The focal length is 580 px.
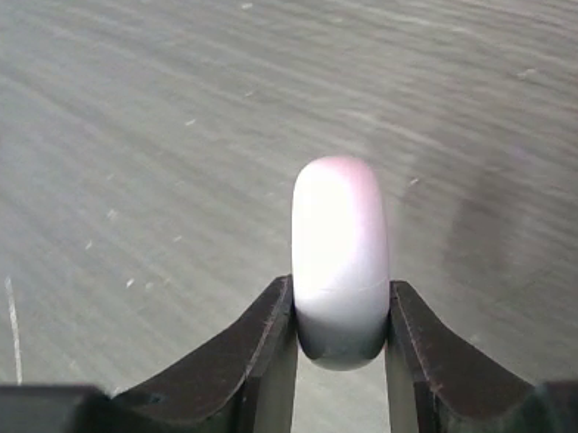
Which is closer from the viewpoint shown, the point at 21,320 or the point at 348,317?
the point at 348,317

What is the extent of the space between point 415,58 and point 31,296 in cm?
23.6

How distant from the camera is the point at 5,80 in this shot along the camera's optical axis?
33.8 centimetres

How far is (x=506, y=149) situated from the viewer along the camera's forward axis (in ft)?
0.547

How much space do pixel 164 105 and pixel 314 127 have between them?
0.266ft

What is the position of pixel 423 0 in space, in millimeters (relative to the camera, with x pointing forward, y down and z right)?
(185, -70, 44)

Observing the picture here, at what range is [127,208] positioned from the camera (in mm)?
271

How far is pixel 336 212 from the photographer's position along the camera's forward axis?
4.66 inches

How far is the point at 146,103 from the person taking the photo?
0.266 m

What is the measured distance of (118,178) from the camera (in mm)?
275

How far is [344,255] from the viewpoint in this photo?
115mm

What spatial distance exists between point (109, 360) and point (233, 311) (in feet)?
0.264

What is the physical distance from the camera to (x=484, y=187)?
0.560ft

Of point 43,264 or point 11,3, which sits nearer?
point 43,264

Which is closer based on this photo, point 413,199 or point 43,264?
point 413,199

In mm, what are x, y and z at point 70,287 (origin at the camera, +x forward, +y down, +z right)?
(295, 35, -106)

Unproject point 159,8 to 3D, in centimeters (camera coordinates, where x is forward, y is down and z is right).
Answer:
(26.2, -9.2, -5.6)

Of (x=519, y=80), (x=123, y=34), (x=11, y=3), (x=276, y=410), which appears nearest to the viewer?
(x=276, y=410)

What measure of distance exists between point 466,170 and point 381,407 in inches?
3.26

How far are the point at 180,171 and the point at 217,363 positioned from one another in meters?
0.168

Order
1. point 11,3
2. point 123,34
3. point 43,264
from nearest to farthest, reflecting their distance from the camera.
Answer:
point 123,34 < point 43,264 < point 11,3

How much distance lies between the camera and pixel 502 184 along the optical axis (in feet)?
0.549

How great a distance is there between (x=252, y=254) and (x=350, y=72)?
0.253 ft
